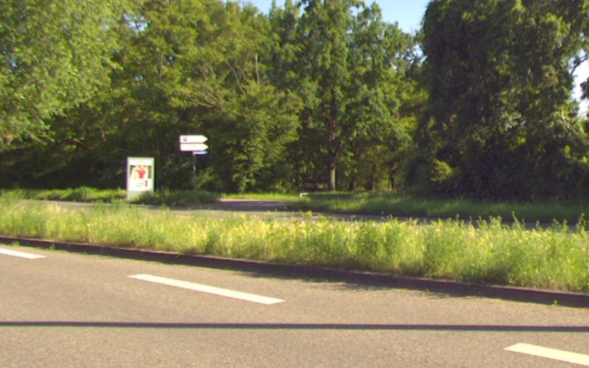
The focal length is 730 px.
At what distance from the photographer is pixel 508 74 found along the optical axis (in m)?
33.5

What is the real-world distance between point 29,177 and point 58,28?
50.3m

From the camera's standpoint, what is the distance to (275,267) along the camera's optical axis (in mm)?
10142

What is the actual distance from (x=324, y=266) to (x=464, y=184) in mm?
25046

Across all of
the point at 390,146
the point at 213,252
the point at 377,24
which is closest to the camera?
the point at 213,252

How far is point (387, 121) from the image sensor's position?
172ft

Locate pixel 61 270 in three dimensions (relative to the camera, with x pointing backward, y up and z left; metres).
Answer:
(-11.74, -1.24, 3.38)

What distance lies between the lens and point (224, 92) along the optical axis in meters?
53.3

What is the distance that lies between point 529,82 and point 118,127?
3338 cm

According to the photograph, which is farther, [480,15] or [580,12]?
[480,15]

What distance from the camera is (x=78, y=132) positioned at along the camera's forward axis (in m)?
59.7

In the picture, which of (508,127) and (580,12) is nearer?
(580,12)

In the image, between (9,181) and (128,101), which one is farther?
(9,181)

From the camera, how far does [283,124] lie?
47320 millimetres

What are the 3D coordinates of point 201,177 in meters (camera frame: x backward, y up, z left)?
(-51.84, 0.48, 6.14)

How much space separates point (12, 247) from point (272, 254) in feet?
20.4

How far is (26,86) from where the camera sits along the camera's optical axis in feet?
61.1

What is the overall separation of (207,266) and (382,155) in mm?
50107

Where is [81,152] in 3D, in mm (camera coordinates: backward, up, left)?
(-69271, 2731, 18466)

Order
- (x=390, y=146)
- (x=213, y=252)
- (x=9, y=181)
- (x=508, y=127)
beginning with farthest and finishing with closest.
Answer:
(x=9, y=181) → (x=390, y=146) → (x=508, y=127) → (x=213, y=252)

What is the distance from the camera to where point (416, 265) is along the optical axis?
9024 millimetres

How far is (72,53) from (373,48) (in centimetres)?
3331

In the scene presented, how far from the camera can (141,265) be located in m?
12.0
